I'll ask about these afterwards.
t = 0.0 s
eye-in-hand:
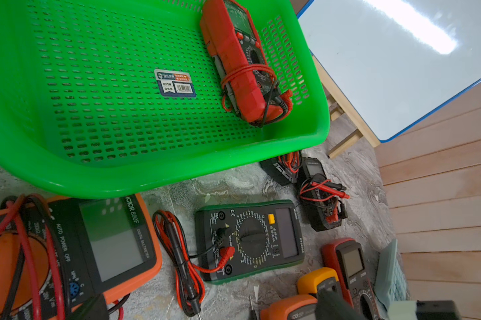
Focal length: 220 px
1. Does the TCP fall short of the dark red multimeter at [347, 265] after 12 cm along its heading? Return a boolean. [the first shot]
True
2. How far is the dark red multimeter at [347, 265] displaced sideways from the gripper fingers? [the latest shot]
21.6 cm right
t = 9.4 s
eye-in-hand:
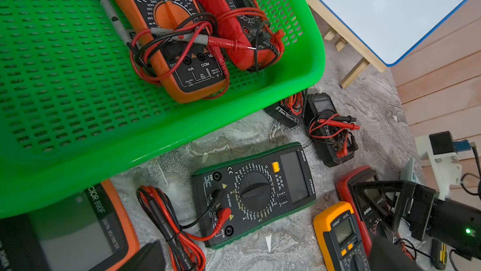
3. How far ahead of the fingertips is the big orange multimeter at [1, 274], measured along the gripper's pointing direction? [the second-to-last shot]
2.6 cm
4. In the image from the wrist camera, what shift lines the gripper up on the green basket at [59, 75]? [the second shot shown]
19.2 cm left; 3.3 cm up
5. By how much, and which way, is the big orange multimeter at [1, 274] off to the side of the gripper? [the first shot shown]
11.8 cm left
